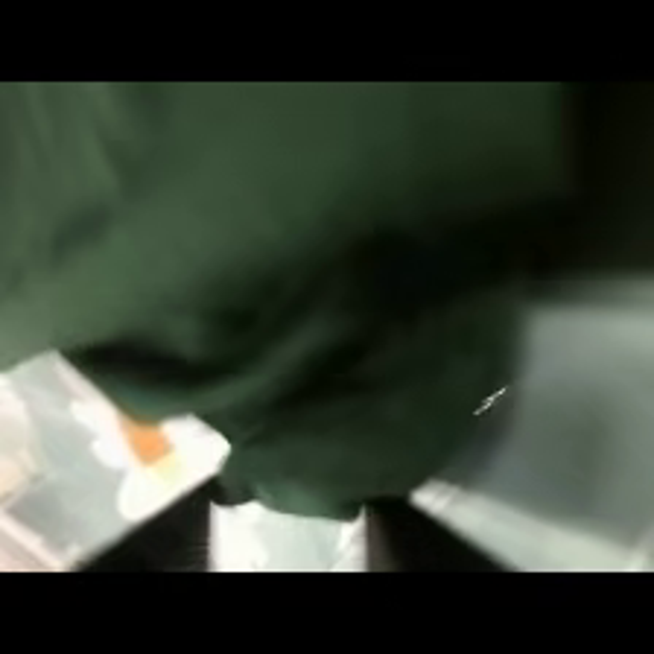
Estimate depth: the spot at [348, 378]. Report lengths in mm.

168 mm

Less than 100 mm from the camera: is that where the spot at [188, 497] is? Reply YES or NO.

NO

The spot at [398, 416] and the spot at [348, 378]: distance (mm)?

16 mm

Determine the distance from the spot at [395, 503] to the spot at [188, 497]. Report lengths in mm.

53 mm

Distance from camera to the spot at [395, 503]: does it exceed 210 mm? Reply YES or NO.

NO

